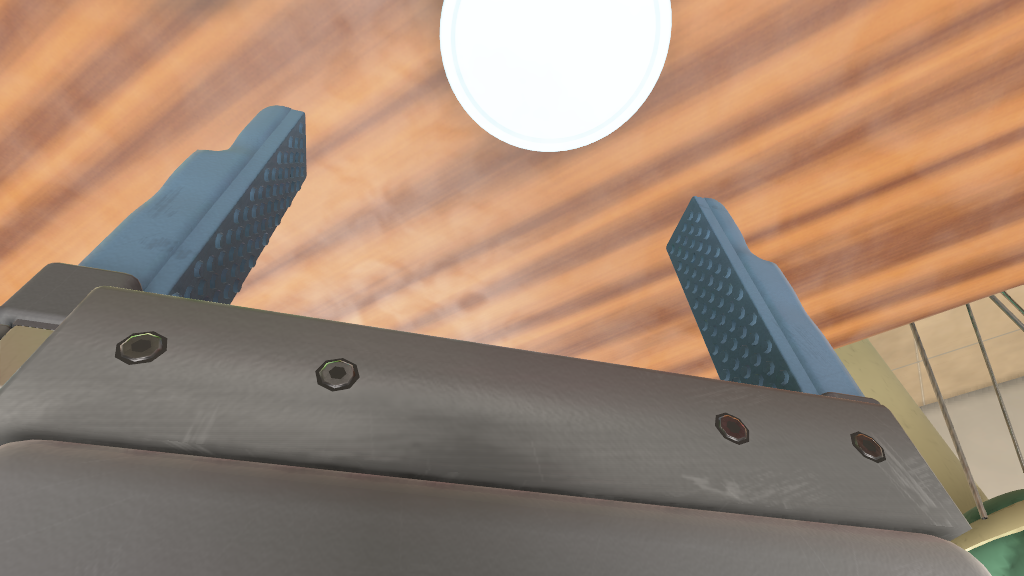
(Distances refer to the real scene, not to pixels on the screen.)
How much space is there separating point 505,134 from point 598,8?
70mm

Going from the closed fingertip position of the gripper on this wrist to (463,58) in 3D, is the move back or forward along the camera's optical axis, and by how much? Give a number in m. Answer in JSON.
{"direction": "forward", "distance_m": 0.087}

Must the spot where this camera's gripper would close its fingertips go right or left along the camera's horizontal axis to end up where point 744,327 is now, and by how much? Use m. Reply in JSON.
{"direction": "right", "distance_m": 0.056}

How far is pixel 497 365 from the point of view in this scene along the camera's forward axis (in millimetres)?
66

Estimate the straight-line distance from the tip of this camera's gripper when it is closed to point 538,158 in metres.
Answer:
0.19

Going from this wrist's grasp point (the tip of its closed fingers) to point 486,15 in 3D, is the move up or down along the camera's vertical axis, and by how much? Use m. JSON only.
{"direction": "up", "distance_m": 0.090}

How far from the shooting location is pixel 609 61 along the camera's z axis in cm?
23.9

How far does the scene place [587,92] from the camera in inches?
9.76

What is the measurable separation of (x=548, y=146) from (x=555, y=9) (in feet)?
0.21

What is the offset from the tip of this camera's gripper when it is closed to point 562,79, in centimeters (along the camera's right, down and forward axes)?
(2.6, -6.9, 9.4)

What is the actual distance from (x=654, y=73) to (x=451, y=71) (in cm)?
9.5

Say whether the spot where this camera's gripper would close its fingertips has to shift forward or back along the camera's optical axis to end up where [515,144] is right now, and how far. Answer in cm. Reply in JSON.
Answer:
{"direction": "forward", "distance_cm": 11.3}

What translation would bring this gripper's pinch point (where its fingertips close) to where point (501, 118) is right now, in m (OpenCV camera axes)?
(-0.003, -0.055, 0.106)

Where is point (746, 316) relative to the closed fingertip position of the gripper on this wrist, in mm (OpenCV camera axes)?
(56, 36, -32)

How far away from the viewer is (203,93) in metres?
0.30

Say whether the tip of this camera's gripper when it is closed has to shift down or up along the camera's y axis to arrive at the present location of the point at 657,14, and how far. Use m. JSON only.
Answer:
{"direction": "up", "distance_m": 0.090}

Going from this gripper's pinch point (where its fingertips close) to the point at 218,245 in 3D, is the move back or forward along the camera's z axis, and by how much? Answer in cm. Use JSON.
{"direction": "back", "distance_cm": 5.6}

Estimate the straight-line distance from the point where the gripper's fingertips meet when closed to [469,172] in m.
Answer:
0.19

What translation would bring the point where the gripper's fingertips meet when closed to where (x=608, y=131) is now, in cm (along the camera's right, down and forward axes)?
(5.1, -4.9, 10.9)

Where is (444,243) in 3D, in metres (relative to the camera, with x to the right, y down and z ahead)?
(-0.049, -0.032, 0.370)
